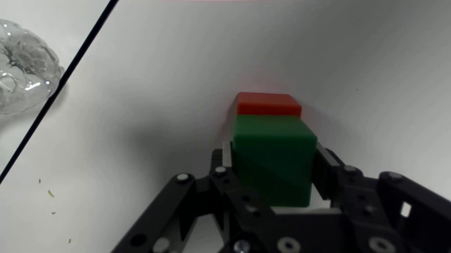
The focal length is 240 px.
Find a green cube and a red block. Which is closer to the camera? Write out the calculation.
Green cube: at (275, 140), depth: about 14.5 cm
Red block: at (257, 104), depth: about 19.0 cm
Depths: 14.5 < 19.0
Answer: green cube
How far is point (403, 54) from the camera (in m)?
0.21
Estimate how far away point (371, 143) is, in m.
0.24
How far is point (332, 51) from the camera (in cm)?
21.6
